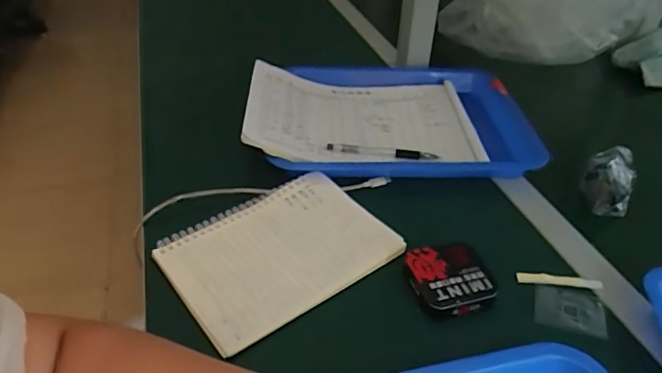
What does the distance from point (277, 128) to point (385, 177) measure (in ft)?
0.459

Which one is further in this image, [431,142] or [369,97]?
[369,97]

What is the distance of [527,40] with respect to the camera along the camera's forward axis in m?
0.845

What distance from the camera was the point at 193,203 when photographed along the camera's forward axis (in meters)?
0.536

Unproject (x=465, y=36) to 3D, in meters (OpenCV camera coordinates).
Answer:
(0.243, -0.272, 0.924)

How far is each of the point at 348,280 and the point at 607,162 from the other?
323 millimetres

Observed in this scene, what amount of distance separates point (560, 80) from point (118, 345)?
0.829 meters

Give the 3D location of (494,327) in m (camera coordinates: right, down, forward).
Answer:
(0.143, 0.122, 0.444)

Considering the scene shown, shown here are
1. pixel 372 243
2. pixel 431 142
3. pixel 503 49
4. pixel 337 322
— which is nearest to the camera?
pixel 337 322

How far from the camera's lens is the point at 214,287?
0.454 metres

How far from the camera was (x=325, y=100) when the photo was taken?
686 mm

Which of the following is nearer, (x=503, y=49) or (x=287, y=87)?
(x=287, y=87)

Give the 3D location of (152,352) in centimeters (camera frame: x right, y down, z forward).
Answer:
(-11.8, 11.0, 33.9)

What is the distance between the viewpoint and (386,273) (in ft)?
1.574

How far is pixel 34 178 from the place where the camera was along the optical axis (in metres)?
1.727

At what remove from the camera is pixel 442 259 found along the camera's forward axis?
18.60 inches

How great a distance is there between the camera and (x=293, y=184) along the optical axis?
55.3 cm

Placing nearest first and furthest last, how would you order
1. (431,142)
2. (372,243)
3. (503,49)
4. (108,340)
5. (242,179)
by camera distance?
(108,340)
(372,243)
(242,179)
(431,142)
(503,49)

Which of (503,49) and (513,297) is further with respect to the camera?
(503,49)

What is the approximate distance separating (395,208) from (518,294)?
0.158 m

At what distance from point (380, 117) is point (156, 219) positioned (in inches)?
11.91

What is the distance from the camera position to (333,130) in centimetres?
63.0

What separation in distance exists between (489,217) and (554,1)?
43.9cm
